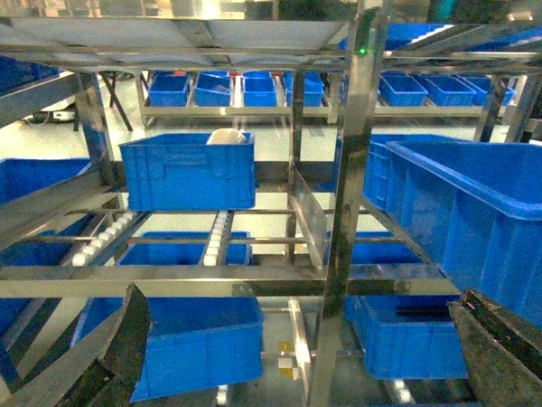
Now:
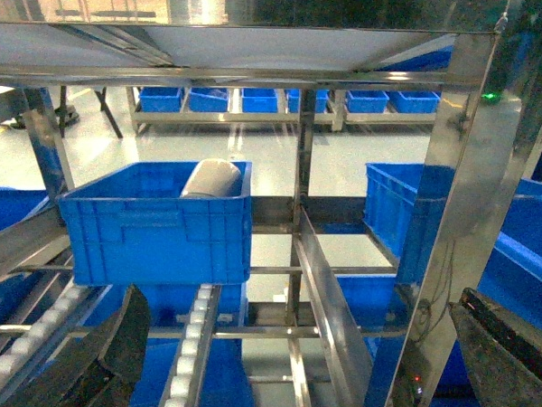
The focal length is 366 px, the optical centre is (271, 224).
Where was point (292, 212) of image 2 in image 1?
[287, 173]
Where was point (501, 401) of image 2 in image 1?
on the gripper
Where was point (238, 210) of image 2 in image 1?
[246, 153]
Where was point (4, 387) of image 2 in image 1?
[99, 254]
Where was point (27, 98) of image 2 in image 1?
[82, 81]
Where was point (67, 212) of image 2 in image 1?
[126, 154]
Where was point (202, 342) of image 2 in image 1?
[224, 238]
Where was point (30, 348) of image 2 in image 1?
[109, 239]
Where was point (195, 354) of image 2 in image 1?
[220, 242]
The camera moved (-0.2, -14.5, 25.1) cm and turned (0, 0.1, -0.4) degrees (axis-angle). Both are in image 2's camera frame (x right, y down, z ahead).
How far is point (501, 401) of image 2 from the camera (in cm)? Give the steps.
Same point in image 1: it moves with the camera, so can't triangulate
Estimated depth ≈ 8.5 cm
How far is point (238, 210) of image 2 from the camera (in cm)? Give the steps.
Same point in image 1: (246, 153)
Lens distortion: small
With the camera's turn undone = (246, 153) rotated by (0, -0.1, 0.4) degrees = (246, 153)
Disparity in y = 153 - 210 = -57 px
Pixels from centre = 153 - 224 = -71 px
Depth = (focal length * move down - pixels from centre * move ahead) / disparity = (366 * (-14.5) - (-71) * 25.1) / (-57) = (-5307 - (-1782.1)) / (-57) = -3524.9 / (-57) = 61.8 cm
